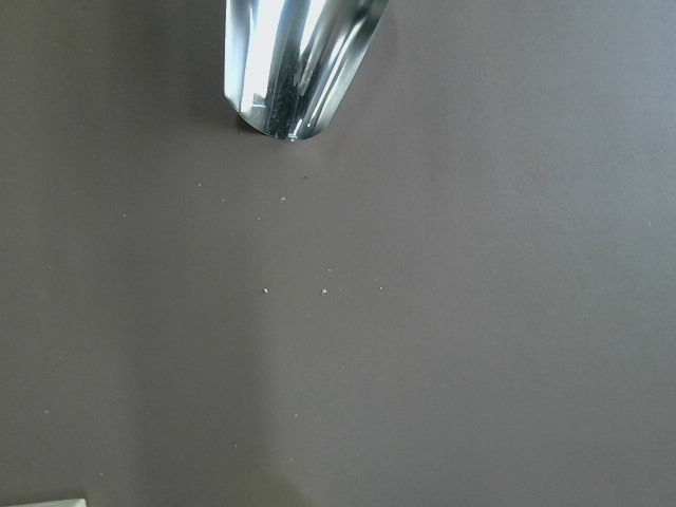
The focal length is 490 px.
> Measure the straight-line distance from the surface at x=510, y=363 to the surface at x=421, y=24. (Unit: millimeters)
around 234 mm
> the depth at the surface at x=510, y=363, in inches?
around 13.1 in
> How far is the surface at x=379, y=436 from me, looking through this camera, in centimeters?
around 33.6 cm
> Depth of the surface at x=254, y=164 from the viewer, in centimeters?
around 32.6 cm
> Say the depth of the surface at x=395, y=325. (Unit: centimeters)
around 33.2 cm
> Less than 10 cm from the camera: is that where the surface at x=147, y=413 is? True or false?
false
